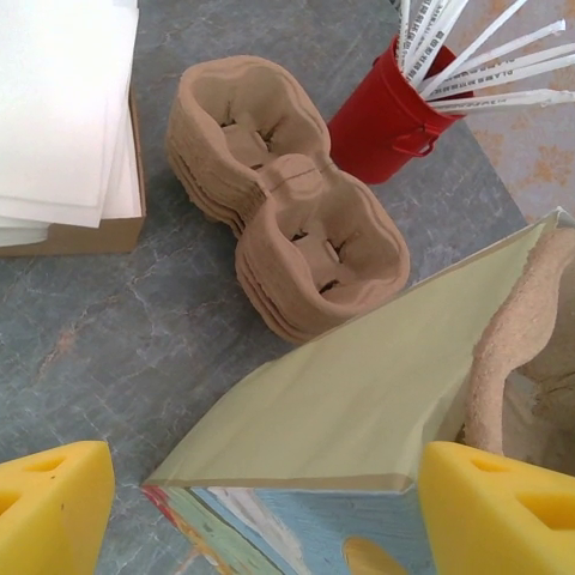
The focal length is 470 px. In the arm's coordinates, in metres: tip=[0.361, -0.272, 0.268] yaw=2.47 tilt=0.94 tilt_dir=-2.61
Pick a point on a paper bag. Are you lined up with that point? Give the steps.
Paper bag: pixel (292, 479)
Spot straight below the gripper: (100, 483)
Gap right in the image ≈ 0.029 m
Gap up in the image ≈ -0.003 m
Image right, in the arm's axes = (cos(yaw), sin(yaw)) = (cos(2.47), sin(2.47)) = (-0.783, 0.622)
Image up, in the arm's axes = (-sin(yaw), cos(yaw)) = (-0.622, -0.783)
Move = gap right × image right + gap up × image up = 0.029 × (-0.783, 0.622) + (-0.003) × (-0.622, -0.783) = (-0.021, 0.020) m
Goal = tip + move = (0.361, -0.272) + (-0.021, 0.020) = (0.340, -0.252) m
Length of the move = √((-0.021)² + 0.020²) = 0.029 m
Lined up (within 0.02 m)? 0.029 ≥ 0.02, so no
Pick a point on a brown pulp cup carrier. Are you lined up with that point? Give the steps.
Brown pulp cup carrier: pixel (321, 254)
Spot straight below the gripper: (100, 483)
Gap right in the image ≈ 0.138 m
Gap up in the image ≈ 0.164 m
Image right, in the arm's axes = (cos(yaw), sin(yaw)) = (cos(2.47), sin(2.47)) = (-0.783, 0.622)
Image up, in the arm's axes = (-sin(yaw), cos(yaw)) = (-0.622, -0.783)
Move = gap right × image right + gap up × image up = 0.138 × (-0.783, 0.622) + 0.164 × (-0.622, -0.783) = (-0.210, -0.043) m
Goal = tip + move = (0.361, -0.272) + (-0.210, -0.043) = (0.151, -0.315) m
Length of the move = √((-0.210)² + (-0.043)²) = 0.214 m
Lined up (within 0.02 m)? 0.214 ≥ 0.02, so no
